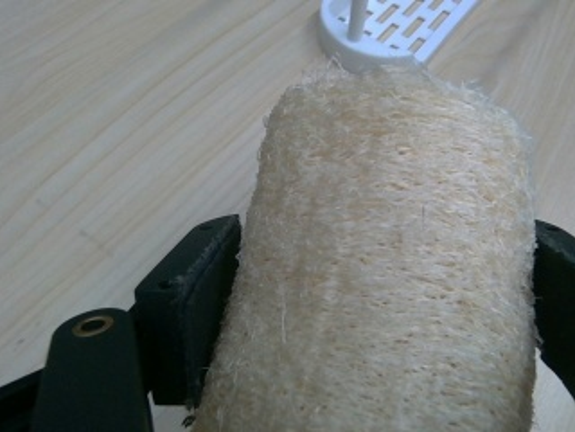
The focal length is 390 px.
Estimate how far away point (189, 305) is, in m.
0.065
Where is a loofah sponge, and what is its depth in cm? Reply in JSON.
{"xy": [389, 261], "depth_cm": 6.2}
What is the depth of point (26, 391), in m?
0.059
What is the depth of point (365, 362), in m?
0.057
